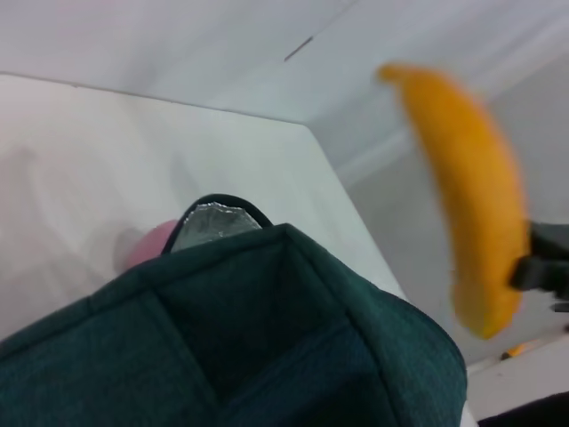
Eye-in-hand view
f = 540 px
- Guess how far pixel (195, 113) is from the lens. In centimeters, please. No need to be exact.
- roughly 63 centimeters
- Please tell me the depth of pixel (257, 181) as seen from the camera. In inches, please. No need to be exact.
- roughly 26 inches
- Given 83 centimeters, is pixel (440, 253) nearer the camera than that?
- nope
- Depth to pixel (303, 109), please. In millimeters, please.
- roughly 826 millimeters
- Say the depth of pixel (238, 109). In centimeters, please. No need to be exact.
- roughly 71 centimeters
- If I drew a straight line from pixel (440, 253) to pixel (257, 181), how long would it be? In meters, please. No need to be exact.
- roughly 1.01 meters
